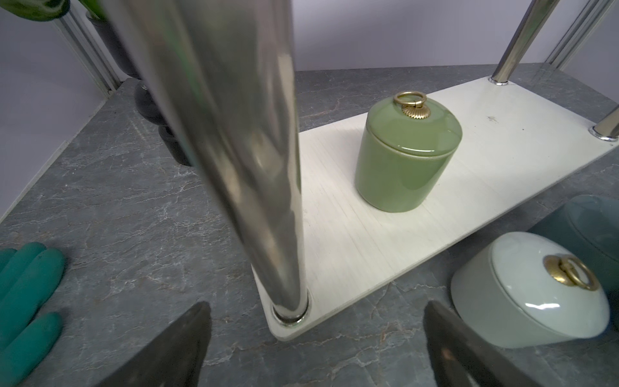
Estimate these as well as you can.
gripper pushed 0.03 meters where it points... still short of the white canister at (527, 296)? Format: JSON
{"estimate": true}
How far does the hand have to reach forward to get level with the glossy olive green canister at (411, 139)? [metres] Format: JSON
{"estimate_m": 0.096}
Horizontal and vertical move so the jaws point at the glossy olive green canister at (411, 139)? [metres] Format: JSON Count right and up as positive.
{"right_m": 0.073, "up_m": 0.048}
